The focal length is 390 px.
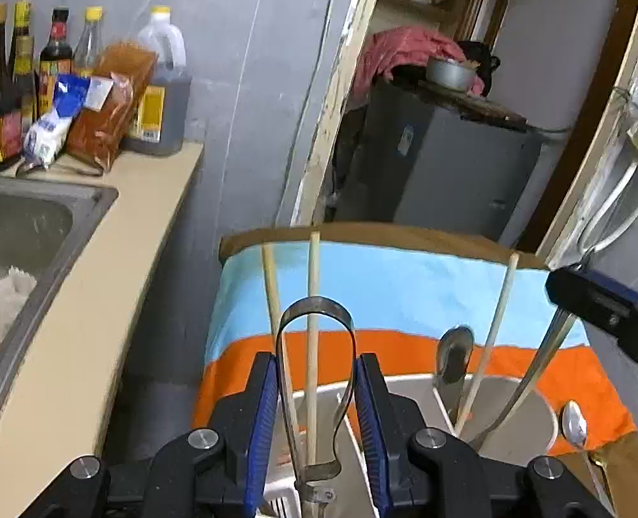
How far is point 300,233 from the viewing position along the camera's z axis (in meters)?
0.508

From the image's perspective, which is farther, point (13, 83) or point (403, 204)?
point (403, 204)

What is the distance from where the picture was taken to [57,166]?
0.511 metres

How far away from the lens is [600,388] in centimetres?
40.9

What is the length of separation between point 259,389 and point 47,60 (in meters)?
0.717

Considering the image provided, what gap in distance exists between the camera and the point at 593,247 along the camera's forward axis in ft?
2.861

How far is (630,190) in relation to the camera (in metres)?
0.800

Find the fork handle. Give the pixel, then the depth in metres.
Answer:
[533,376], 0.187 metres

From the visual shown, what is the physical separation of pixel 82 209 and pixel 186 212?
1.130 feet

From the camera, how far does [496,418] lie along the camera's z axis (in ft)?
0.682

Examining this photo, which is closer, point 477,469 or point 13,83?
point 477,469

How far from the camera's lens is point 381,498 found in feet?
0.223

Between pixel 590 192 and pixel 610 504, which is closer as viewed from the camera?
pixel 610 504

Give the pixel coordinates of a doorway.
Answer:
(482,77)

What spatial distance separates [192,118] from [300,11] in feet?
0.908

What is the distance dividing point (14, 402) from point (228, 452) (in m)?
0.264

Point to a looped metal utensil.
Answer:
[316, 325]

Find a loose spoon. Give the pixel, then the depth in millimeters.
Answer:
(574, 424), 334 millimeters

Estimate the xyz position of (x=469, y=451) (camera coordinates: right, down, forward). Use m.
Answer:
(0.033, 0.042, 0.074)

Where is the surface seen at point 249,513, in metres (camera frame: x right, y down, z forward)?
(-0.014, 0.052, 0.067)

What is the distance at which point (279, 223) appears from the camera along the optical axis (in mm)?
834
